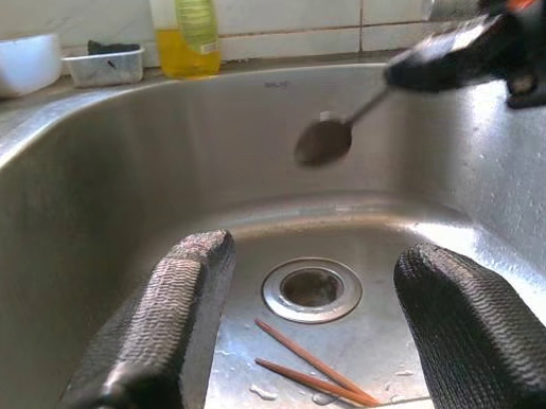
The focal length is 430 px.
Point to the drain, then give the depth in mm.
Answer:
[310, 286], 460 mm

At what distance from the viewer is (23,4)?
480 mm

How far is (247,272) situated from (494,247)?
0.26m

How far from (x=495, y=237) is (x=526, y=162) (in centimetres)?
8.9

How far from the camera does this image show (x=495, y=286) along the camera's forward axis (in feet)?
0.24

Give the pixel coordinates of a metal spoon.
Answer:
(326,140)

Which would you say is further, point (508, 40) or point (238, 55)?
point (238, 55)

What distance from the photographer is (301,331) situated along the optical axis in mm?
405

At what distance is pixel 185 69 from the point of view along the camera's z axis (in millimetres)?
467

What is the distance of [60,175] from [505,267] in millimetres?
407

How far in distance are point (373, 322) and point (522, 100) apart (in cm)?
26.7

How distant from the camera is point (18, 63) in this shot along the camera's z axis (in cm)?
41.2

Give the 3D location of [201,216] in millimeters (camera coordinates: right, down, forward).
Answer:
(-83, 14, 516)

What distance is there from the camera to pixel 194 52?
1.499 feet

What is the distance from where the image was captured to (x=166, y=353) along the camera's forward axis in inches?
2.40

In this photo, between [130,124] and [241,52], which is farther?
[241,52]

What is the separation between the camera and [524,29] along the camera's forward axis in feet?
0.56

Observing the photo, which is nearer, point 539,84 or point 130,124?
point 539,84

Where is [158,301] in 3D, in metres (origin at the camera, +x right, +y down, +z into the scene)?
(-0.018, 0.015, 0.068)
